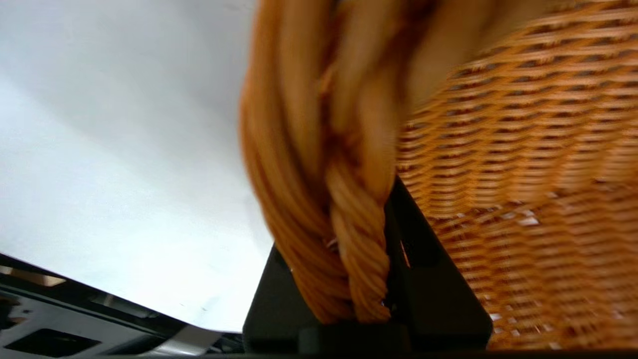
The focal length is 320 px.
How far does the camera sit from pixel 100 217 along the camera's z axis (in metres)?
0.163

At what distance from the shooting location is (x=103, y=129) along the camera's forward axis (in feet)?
0.420

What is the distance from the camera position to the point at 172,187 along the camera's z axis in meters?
0.155

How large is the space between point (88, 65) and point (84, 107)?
18mm

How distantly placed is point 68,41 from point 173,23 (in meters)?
0.035

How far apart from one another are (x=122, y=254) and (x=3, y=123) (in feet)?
0.298

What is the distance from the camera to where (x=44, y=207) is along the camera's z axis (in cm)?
15.3

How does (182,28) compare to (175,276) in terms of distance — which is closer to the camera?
(182,28)

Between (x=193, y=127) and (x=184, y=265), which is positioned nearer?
(x=193, y=127)

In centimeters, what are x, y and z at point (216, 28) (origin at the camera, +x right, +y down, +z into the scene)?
(-3.6, -5.3, 10.8)

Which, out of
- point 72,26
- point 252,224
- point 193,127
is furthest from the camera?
point 252,224

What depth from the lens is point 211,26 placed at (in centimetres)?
10.7

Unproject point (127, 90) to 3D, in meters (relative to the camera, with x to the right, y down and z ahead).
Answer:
(-0.073, -0.035, 0.118)

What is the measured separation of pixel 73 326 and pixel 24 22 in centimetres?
27.3

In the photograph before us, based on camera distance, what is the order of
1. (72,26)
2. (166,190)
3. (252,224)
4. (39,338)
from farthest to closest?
(39,338) → (252,224) → (166,190) → (72,26)

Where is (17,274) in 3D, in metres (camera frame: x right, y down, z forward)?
(-0.210, 0.062, 0.218)

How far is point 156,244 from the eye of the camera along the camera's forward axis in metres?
0.184

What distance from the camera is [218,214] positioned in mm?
172

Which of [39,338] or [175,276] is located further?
[39,338]

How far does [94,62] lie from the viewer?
110mm

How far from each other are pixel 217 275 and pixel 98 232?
0.248ft

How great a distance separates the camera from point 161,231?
0.176 meters
